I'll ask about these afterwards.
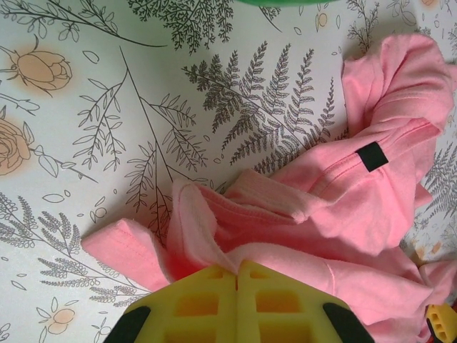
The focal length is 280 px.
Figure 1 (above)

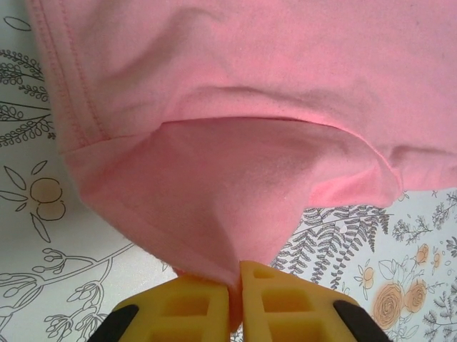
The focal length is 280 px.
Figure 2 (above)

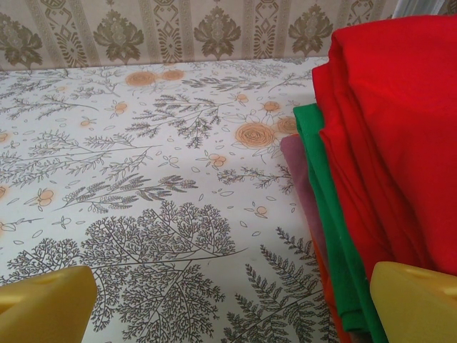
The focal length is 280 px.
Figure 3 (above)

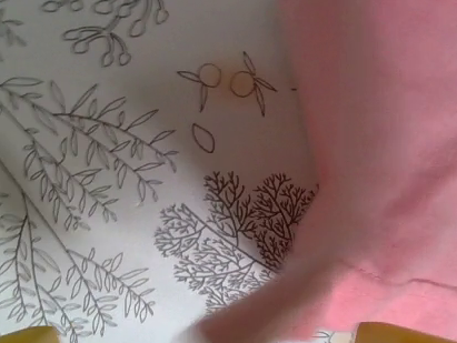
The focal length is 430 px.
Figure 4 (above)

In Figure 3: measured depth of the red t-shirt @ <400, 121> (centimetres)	12.1
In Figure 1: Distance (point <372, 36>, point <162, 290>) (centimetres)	22.4
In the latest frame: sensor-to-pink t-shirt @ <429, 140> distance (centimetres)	13.2
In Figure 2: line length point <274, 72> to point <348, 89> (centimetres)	5.8
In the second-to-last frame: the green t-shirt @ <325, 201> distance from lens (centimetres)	16.8
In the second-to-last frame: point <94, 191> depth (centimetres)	22.9
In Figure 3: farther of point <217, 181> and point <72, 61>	point <72, 61>
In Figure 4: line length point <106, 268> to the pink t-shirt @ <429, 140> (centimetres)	10.2
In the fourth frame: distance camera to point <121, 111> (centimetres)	11.0
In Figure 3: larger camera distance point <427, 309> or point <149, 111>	point <149, 111>
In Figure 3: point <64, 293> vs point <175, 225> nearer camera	point <64, 293>
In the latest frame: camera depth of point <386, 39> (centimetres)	12.0
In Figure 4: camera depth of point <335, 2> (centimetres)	11.4
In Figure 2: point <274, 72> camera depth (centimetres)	15.0
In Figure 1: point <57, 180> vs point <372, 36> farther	point <372, 36>
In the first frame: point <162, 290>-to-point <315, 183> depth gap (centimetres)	13.4
